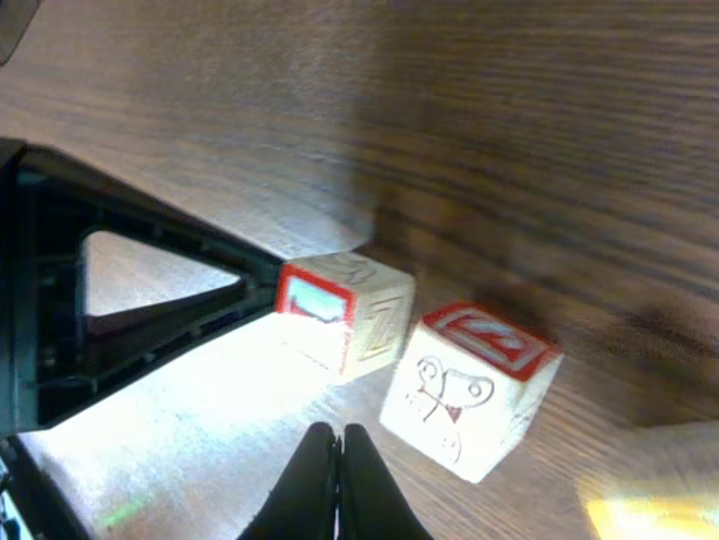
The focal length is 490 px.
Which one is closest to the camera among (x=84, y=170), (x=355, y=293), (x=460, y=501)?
(x=84, y=170)

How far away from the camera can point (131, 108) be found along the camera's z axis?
0.253m

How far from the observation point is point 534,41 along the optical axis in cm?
12.6

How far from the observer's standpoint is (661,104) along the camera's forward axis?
0.366 ft

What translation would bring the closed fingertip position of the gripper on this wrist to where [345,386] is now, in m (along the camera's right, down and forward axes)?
(0.000, 0.009, 0.087)

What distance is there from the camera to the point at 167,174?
239mm

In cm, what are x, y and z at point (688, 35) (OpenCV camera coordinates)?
(7.0, -5.0, 10.7)

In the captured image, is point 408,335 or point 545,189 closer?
point 545,189

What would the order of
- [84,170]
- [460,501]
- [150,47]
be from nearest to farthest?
[84,170]
[460,501]
[150,47]

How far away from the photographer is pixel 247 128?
0.197 metres

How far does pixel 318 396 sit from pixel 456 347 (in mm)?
90

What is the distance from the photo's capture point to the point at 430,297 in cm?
15.4

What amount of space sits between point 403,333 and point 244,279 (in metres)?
0.054

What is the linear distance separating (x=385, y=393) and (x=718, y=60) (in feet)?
0.418

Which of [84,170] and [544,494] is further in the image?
[544,494]

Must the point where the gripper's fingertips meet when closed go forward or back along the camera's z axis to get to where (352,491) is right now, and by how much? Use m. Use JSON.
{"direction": "back", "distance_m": 0.029}

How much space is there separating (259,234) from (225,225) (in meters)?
0.024

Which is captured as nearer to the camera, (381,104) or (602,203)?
(602,203)

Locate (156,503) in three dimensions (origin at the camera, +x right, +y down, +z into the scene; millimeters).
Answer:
(-124, 142, 288)

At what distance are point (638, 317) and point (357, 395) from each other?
0.096m

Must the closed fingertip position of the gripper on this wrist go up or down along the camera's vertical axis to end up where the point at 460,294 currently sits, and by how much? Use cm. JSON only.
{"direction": "up", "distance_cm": 2.7}

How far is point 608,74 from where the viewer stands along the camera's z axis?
11.7cm

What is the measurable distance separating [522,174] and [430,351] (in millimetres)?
54

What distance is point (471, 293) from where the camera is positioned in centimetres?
14.5

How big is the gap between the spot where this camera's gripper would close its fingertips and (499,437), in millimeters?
42

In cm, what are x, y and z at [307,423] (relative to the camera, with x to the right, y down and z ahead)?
(-2.1, 6.3, 19.7)

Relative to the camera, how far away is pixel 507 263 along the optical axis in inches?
5.41
